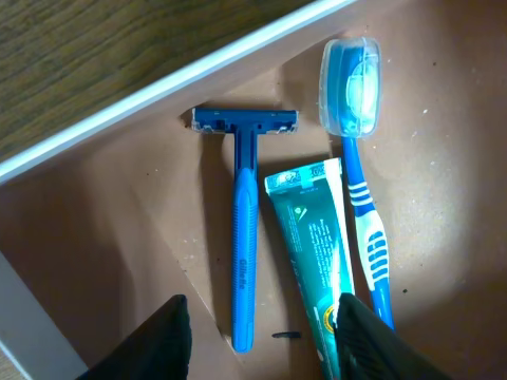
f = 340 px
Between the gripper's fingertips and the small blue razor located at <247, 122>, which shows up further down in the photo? the gripper's fingertips
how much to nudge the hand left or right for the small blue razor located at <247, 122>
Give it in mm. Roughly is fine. left by 7
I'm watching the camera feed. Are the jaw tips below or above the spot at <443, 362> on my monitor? above
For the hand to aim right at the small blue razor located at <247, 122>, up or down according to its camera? up
